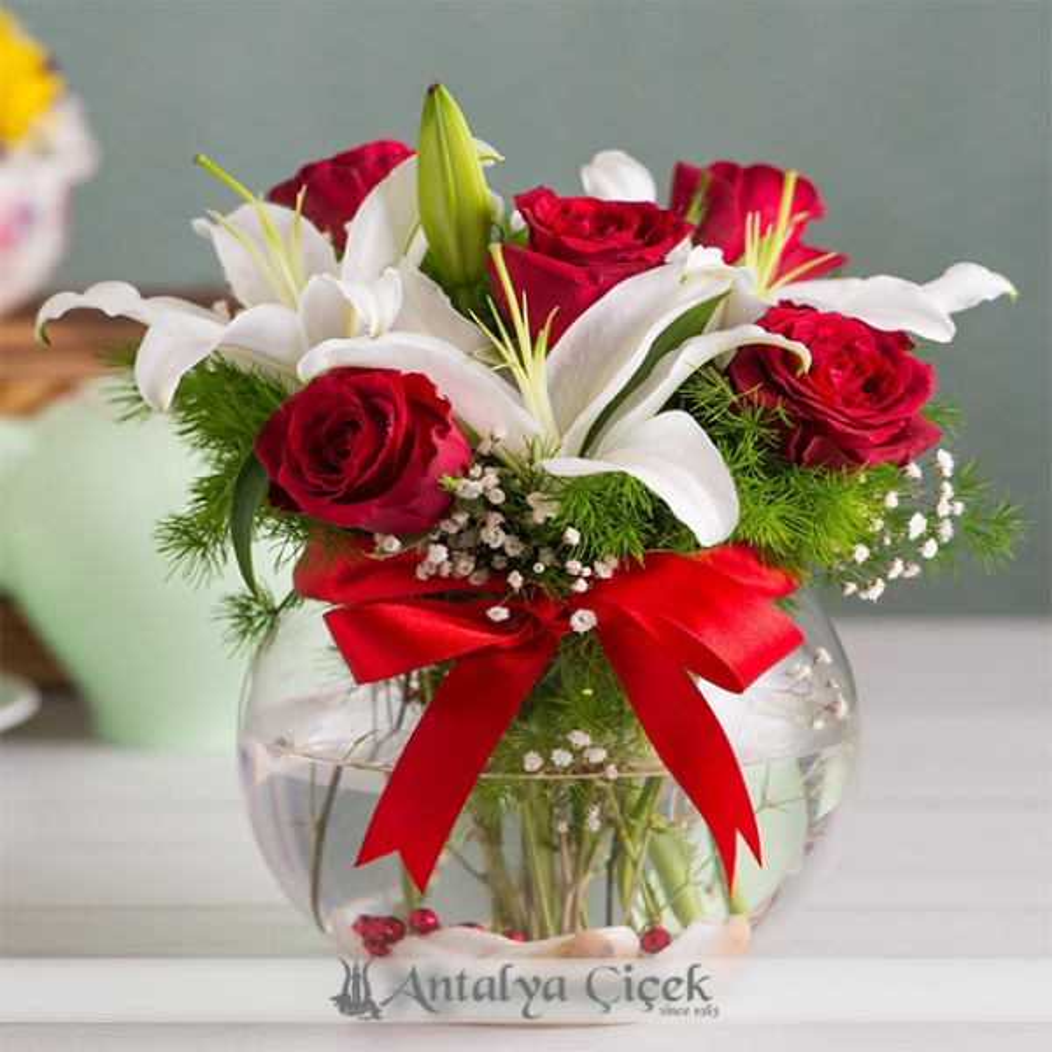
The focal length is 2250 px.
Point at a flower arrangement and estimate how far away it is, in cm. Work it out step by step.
Position in the image: (558, 491)
Endpoints: (200, 162), (838, 716)
Size in the image = sqrt((838 - 200)^2 + (716 - 162)^2) = 845 px
Real size ≈ 26.8 cm
Depth = focal length * real size / size in the image = 2250 * 26.8 / 845 = 71.4 cm
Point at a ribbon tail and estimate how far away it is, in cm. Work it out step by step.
Position in the image: (684, 737)
Endpoints: (621, 625), (758, 860)
Size in the image = sqrt((758 - 621)^2 + (860 - 625)^2) = 272 px
Real size ≈ 8.6 cm
Depth = focal length * real size / size in the image = 2250 * 8.6 / 272 = 71.1 cm
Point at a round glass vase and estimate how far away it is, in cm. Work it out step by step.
Position in the image: (546, 809)
Endpoints: (246, 803), (840, 814)
Size in the image = sqrt((840 - 246)^2 + (814 - 803)^2) = 594 px
Real size ≈ 19.9 cm
Depth = focal length * real size / size in the image = 2250 * 19.9 / 594 = 75.4 cm
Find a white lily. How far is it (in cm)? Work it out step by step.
Position in the image: (595, 386)
Endpoints: (304, 362), (805, 362)
Size in the image = 805 - 304 = 501 px
Real size ≈ 15.4 cm
Depth = focal length * real size / size in the image = 2250 * 15.4 / 501 = 69.2 cm
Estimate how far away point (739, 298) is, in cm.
71.0
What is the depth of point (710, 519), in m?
0.654
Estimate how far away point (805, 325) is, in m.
0.706
